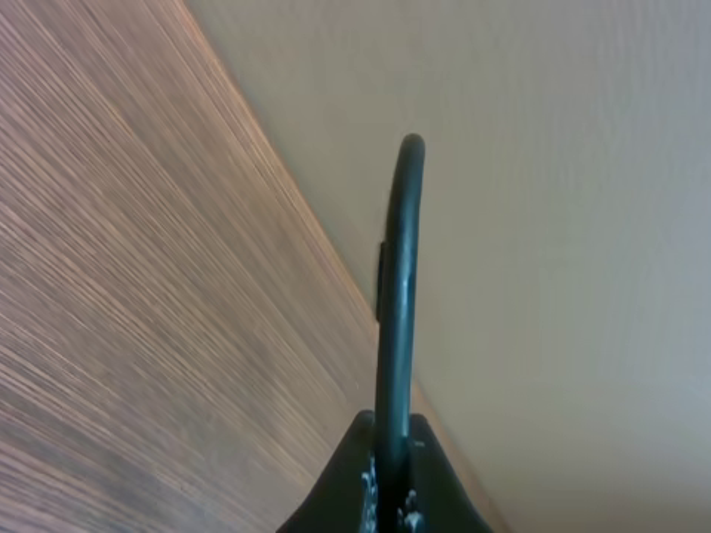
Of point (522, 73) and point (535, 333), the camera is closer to point (522, 73).
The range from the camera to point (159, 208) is 245 millimeters.
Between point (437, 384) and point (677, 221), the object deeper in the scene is point (437, 384).
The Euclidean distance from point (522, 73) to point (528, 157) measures 58 millimeters.
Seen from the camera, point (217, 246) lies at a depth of 277 millimeters.
